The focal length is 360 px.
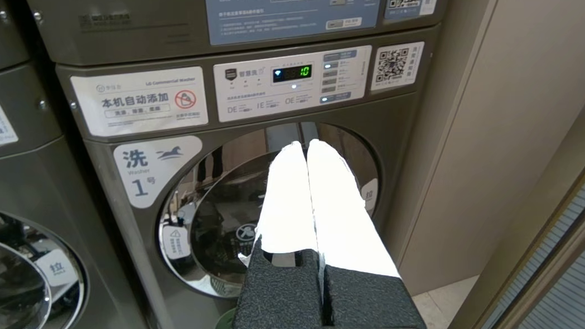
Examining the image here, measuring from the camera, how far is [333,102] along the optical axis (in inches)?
26.91

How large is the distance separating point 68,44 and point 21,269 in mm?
488

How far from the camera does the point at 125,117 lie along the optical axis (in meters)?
0.56

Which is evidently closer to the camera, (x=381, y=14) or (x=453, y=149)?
(x=381, y=14)

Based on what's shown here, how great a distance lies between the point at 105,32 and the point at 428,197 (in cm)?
81.7

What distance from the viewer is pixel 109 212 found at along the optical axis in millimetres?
743

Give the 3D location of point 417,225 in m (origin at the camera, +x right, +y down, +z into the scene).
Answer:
(0.347, 0.168, 1.023)

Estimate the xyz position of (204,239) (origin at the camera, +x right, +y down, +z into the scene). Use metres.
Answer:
(-0.196, 0.165, 0.789)

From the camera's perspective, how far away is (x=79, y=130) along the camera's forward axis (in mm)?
627

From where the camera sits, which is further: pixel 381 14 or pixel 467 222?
pixel 467 222

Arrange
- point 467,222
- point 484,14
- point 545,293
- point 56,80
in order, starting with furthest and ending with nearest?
point 467,222
point 484,14
point 56,80
point 545,293

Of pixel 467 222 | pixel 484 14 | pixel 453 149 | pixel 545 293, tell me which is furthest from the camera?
pixel 467 222

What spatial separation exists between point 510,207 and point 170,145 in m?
1.03

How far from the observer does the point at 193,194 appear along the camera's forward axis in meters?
0.71

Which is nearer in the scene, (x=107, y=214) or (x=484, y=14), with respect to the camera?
(x=484, y=14)

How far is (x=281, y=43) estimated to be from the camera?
22.60 inches

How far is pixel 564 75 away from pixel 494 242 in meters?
0.62

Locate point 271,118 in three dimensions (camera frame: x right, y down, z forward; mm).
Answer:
(-39, -83, 654)

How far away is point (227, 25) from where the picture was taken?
1.729 feet

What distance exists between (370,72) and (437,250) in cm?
71.6

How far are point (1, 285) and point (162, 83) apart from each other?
1.805 feet

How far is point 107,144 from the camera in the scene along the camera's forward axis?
1.927 ft

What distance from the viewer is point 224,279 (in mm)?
876
